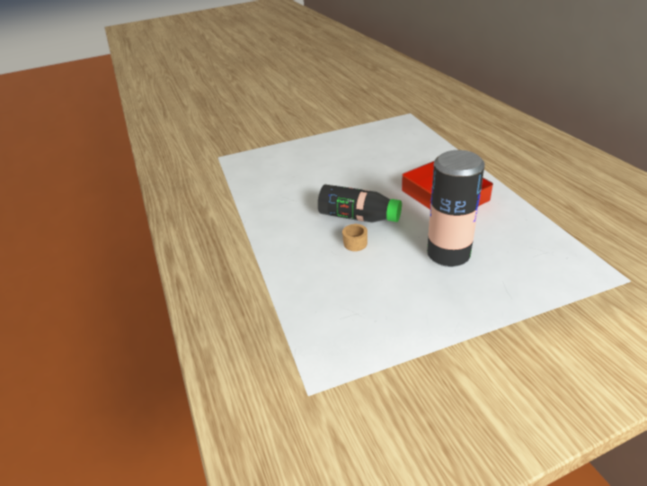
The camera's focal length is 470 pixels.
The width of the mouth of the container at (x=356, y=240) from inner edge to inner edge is 24 millimeters.
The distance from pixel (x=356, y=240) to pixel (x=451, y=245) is 118 millimeters.
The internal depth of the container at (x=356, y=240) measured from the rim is 16 millimeters.
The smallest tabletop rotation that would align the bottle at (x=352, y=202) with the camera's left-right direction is 22 deg.
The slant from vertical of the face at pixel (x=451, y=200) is 0 deg.
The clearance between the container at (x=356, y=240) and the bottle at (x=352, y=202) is 20 millimeters.
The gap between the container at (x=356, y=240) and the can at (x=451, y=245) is 76 millimeters.
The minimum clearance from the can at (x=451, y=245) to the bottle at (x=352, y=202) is 55 millimeters.
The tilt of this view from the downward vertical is 52 deg.
